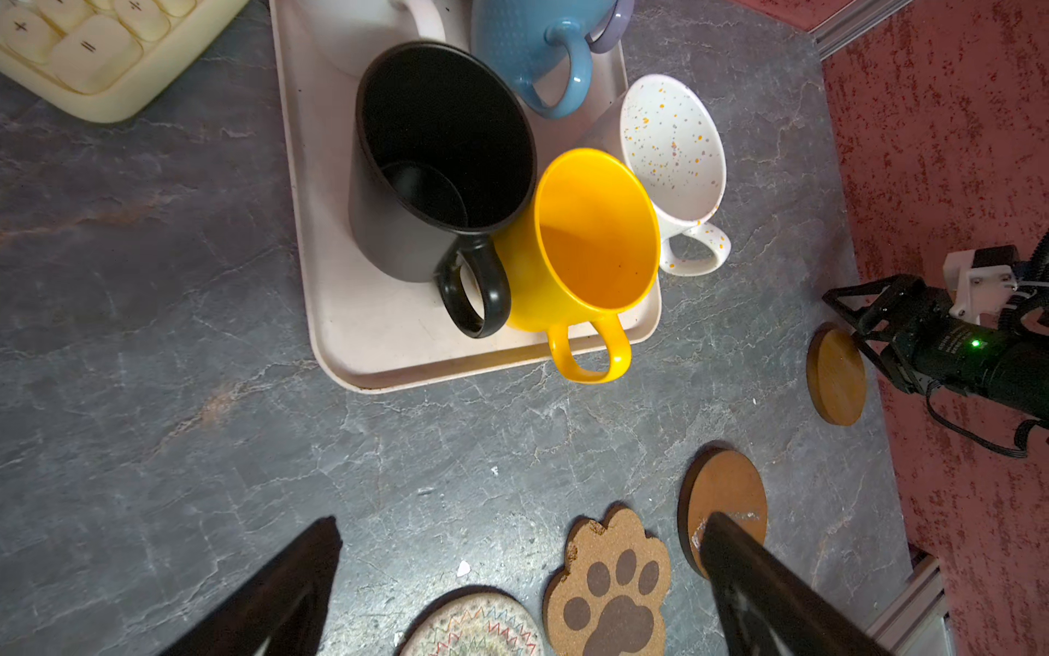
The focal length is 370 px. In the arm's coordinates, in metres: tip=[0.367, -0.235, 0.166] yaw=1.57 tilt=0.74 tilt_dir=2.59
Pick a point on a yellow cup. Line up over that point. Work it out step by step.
Yellow cup: at (596, 233)
Going straight down, the gripper lands at: (409, 448)
Error right in the picture ≈ 0.102 m
Error up in the picture ≈ 0.128 m
Picture right, in the arm's axes = (cos(yaw), sin(yaw)) = (cos(1.57), sin(1.57)) = (0.001, 1.000)
Picture up, in the arm's axes = (-sin(yaw), cos(yaw)) = (-1.000, 0.001)
Move = error right × picture right + error up × picture up = 0.102 × (0.001, 1.000) + 0.128 × (-1.000, 0.001) = (-0.128, 0.102) m
New position = tip + move = (0.367, -0.235) + (-0.128, 0.102) = (0.239, -0.133) m
Length of the move = √((-0.128)² + 0.102²) = 0.164 m
Lined up already (within 0.02 m)? 0.164 ≥ 0.02, so no
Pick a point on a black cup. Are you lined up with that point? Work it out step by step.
Black cup: at (443, 148)
Going straight down, the gripper lands at: (409, 448)
Error right in the picture ≈ 0.007 m
Error up in the picture ≈ 0.172 m
Picture right, in the arm's axes = (cos(yaw), sin(yaw)) = (cos(1.57), sin(1.57)) = (0.001, 1.000)
Picture up, in the arm's axes = (-sin(yaw), cos(yaw)) = (-1.000, 0.001)
Move = error right × picture right + error up × picture up = 0.007 × (0.001, 1.000) + 0.172 × (-1.000, 0.001) = (-0.172, 0.007) m
New position = tip + move = (0.367, -0.235) + (-0.172, 0.007) = (0.195, -0.228) m
Length of the move = √((-0.172)² + 0.007²) = 0.172 m
Lined up (within 0.02 m)? 0.172 ≥ 0.02, so no
